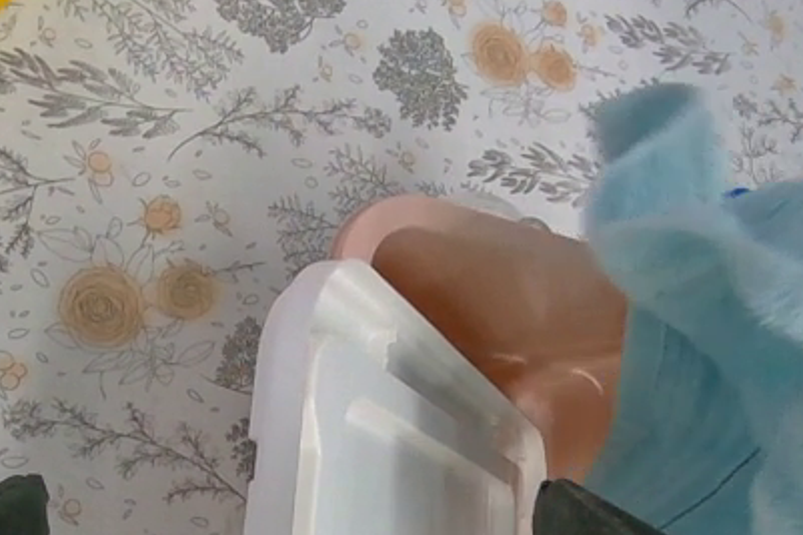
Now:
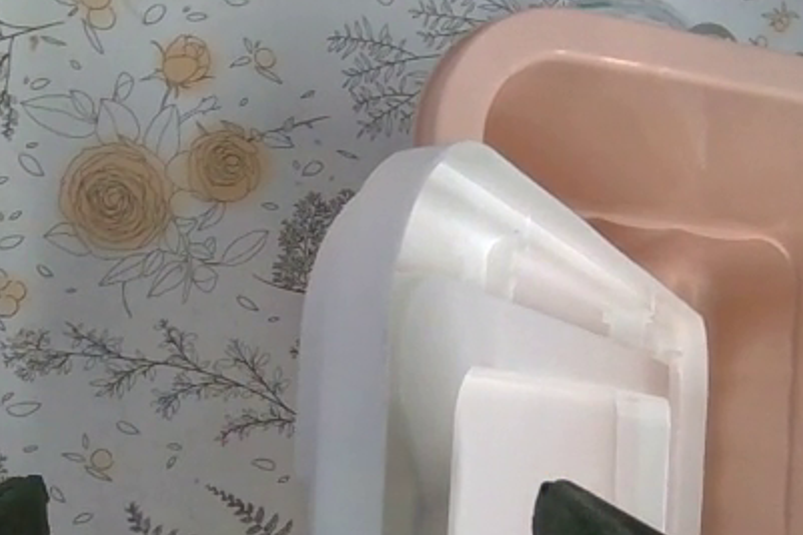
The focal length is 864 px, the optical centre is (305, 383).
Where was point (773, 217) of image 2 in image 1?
[584, 355]
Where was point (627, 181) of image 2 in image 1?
[476, 319]
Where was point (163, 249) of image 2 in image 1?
[134, 349]
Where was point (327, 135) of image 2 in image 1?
[263, 276]
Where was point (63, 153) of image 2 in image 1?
[65, 271]
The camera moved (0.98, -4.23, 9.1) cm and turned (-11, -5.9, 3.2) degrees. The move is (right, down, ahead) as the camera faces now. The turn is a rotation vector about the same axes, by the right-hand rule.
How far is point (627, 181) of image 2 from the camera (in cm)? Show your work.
In image 1: (476, 319)
Lens distortion: small
Corrected for the turn = (476, 319) rotated by (11, 5.9, -3.2) degrees = (570, 131)
Shift in x = 570 - 627 = -57 px
Pixels from centre = 570 - 305 = 265 px
Depth = (focal length * move right - pixels from centre * move ahead) / shift = (864 * 0.98 - 265 * 9.1) / (-57) = (846.72 - 2411.5) / (-57) = -1564.78 / (-57) = 27.5 cm
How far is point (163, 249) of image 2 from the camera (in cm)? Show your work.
In image 1: (134, 349)
Lens distortion: small
Corrected for the turn = (134, 349) rotated by (11, 5.9, -3.2) degrees = (216, 189)
Shift in y = 189 - 249 = -60 px
Pixels from centre = 189 - 383 = -194 px
Depth = (focal length * move down - pixels from centre * move ahead) / shift = (864 * (-4.23) - (-194) * 9.1) / (-60) = (-3654.72 - (-1765.4)) / (-60) = -1889.32 / (-60) = 31.5 cm
